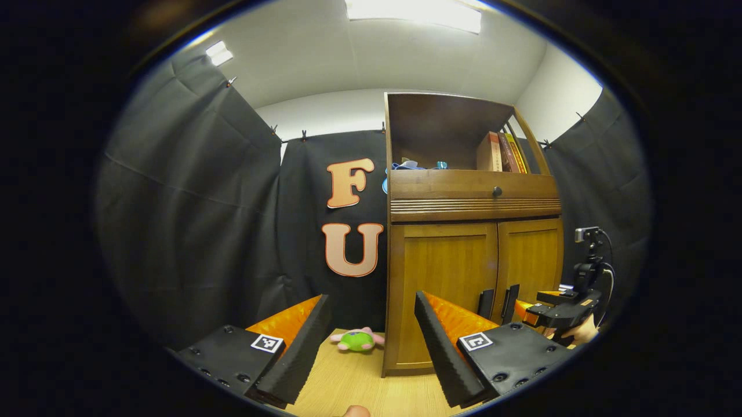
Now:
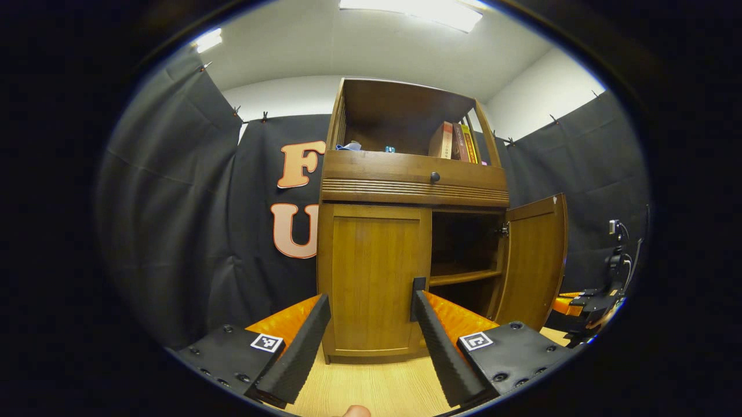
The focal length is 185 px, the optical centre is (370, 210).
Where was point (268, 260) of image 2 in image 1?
[318, 279]
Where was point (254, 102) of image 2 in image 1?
[290, 121]
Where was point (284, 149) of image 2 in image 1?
[330, 168]
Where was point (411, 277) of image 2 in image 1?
[480, 290]
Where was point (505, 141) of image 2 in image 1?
[542, 144]
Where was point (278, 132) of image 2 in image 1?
[321, 151]
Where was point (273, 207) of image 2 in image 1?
[324, 227]
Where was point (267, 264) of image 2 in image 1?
[318, 283]
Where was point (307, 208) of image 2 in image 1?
[360, 227]
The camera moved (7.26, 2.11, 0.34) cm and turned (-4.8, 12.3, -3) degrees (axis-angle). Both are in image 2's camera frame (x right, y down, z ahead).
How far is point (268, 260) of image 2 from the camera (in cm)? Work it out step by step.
Same point in image 1: (318, 279)
Lens distortion: too large to triangulate
Depth ≈ 89.0 cm
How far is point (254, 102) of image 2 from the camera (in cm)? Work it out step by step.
Same point in image 1: (290, 121)
Lens distortion: too large to triangulate
Depth ≈ 138.2 cm
